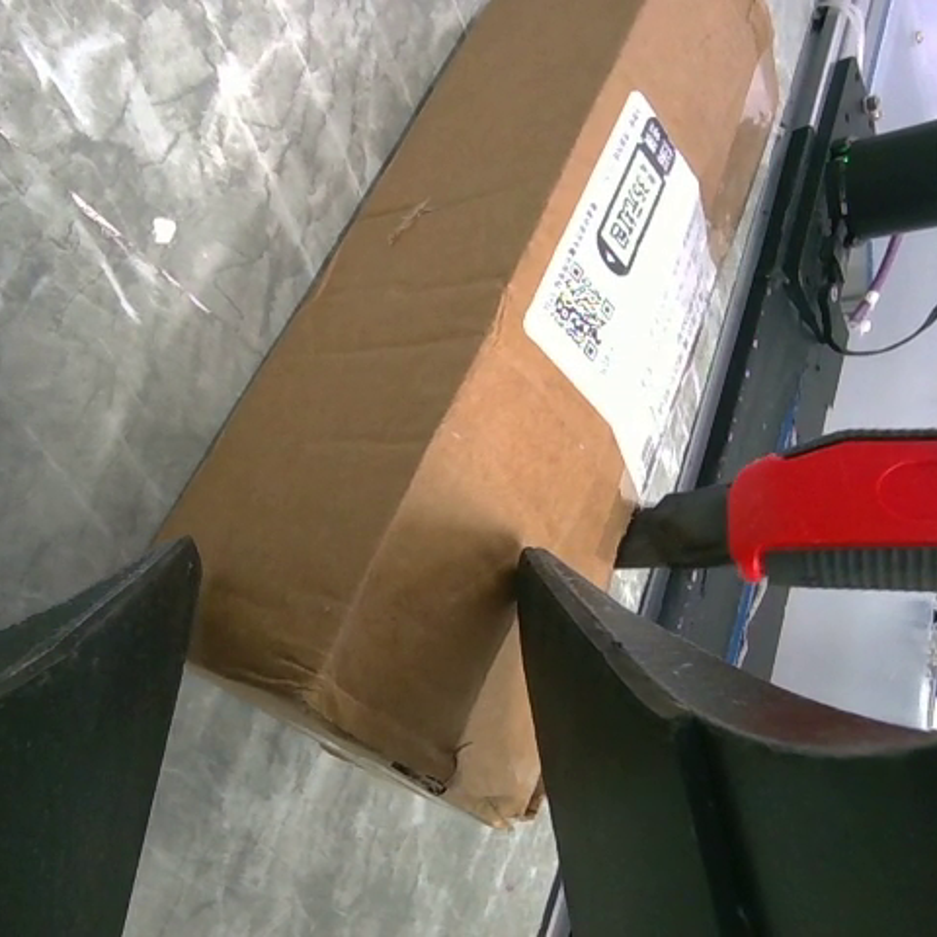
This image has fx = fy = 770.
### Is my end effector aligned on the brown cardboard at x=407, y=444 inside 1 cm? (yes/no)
No.

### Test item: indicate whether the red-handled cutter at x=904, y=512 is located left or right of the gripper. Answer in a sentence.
From the hand's current position, the red-handled cutter at x=904, y=512 is to the right.

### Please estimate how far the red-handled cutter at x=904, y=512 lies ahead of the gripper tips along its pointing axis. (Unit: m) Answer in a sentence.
Along the tool axis, the red-handled cutter at x=904, y=512 sits beyond the tool tip by 0.006 m.

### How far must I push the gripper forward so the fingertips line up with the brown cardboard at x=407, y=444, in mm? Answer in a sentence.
Counting only the direction the gripper points, the brown cardboard at x=407, y=444 is ahead of the jaw tips by 12 mm.

